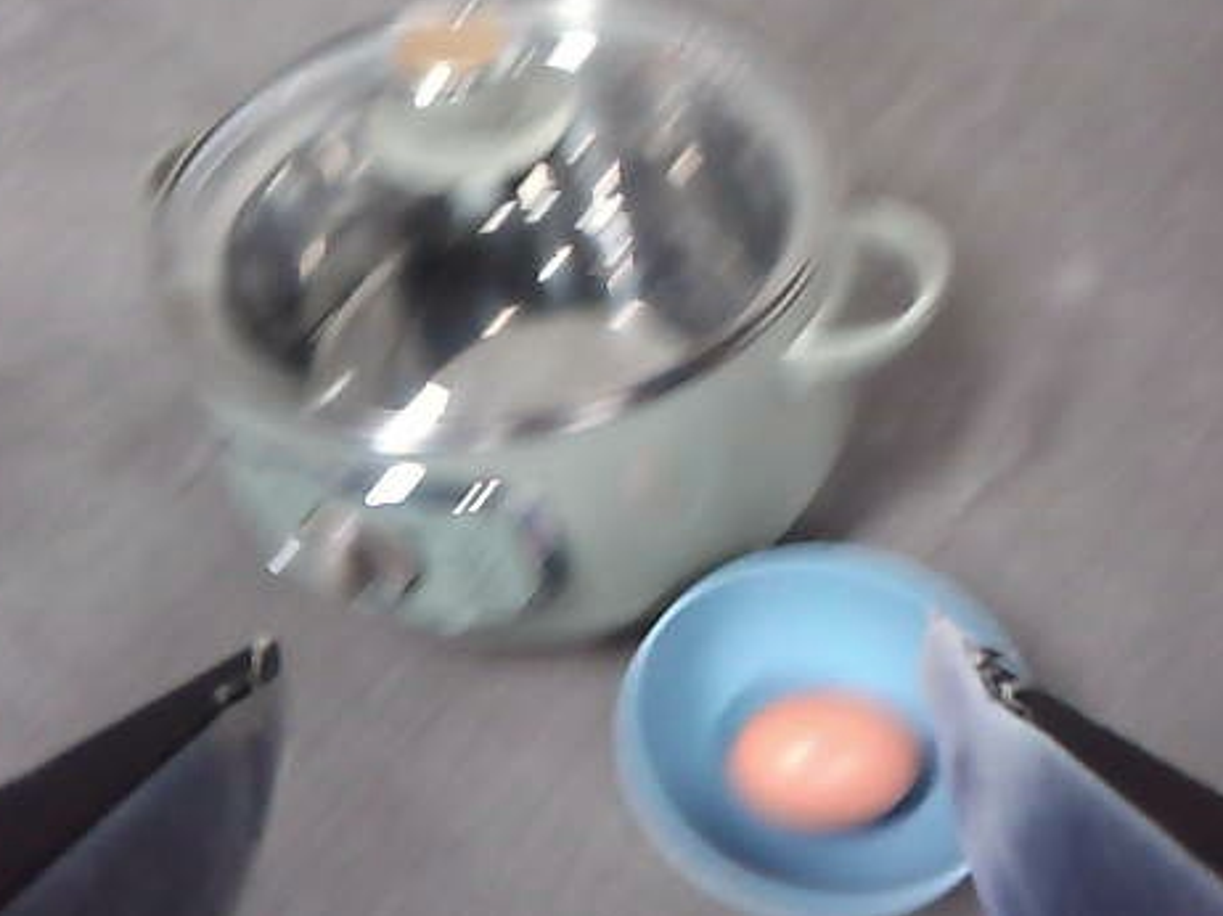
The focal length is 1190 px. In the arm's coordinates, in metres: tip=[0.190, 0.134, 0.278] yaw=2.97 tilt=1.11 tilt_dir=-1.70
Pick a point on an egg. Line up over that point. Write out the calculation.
Egg: at (827, 761)
Where the gripper would land: below the picture
Error right in the picture: about 0.049 m
Error up in the picture: about 0.106 m
Picture right, in the arm's axes = (cos(yaw), sin(yaw)) = (cos(2.97), sin(2.97)) = (-0.985, 0.171)
Picture up, in the arm's axes = (-sin(yaw), cos(yaw)) = (-0.171, -0.985)
Move = error right * picture right + error up * picture up = 0.049 * (-0.985, 0.171) + 0.106 * (-0.171, -0.985) = (-0.066, -0.096) m
New position = tip + move = (0.190, 0.134) + (-0.066, -0.096) = (0.124, 0.038) m
Length of the move = sqrt((-0.066)^2 + (-0.096)^2) = 0.116 m
Lined up before the move (within 0.02 m)? 0.116 >= 0.02, so no
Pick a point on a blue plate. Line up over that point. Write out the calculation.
Blue plate: at (792, 618)
Where the gripper would land: below the picture
Error right in the picture: about 0.044 m
Error up in the picture: about 0.159 m
Picture right, in the arm's axes = (cos(yaw), sin(yaw)) = (cos(2.97), sin(2.97)) = (-0.985, 0.171)
Picture up, in the arm's axes = (-sin(yaw), cos(yaw)) = (-0.171, -0.985)
Move = error right * picture right + error up * picture up = 0.044 * (-0.985, 0.171) + 0.159 * (-0.171, -0.985) = (-0.071, -0.149) m
New position = tip + move = (0.190, 0.134) + (-0.071, -0.149) = (0.119, -0.015) m
Length of the move = sqrt((-0.071)^2 + (-0.149)^2) = 0.165 m
Lined up before the move (within 0.02 m)? 0.165 >= 0.02, so no
